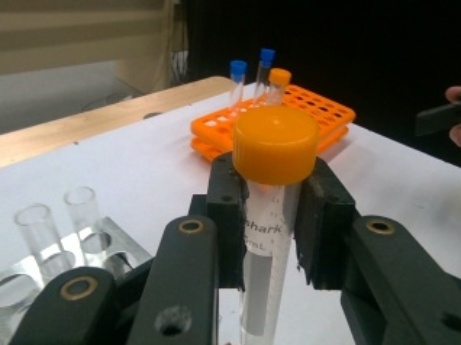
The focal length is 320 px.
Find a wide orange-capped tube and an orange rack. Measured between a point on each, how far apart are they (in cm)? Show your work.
Wide orange-capped tube: at (274, 129), depth ≈ 8.3 cm
Orange rack: at (210, 126), depth ≈ 37.6 cm
Offset in the image plane ≈ 5.8 cm
Depth offset = 37.6 - 8.3 = 29.3 cm
Distance = √(offset in the image plane² + depth offset²) = √(5.8² + 29.3²) = 29.9 cm
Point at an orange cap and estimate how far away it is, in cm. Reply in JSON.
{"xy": [279, 77], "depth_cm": 32.0}
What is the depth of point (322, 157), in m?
0.452
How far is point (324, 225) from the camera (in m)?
0.078
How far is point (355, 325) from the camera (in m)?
0.071
